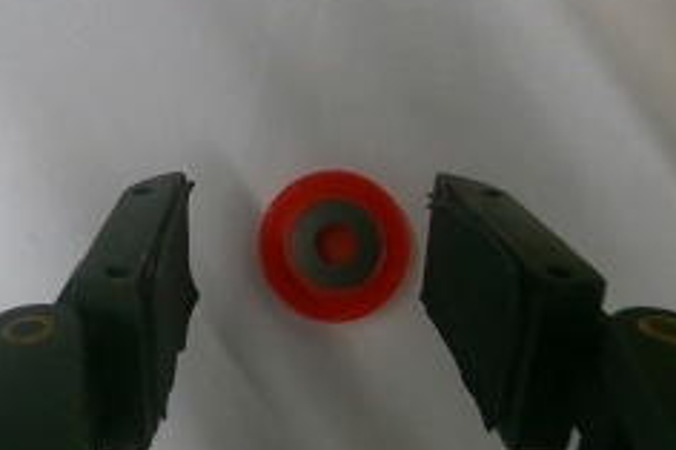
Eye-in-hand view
the red disc grasp width:
2.9cm
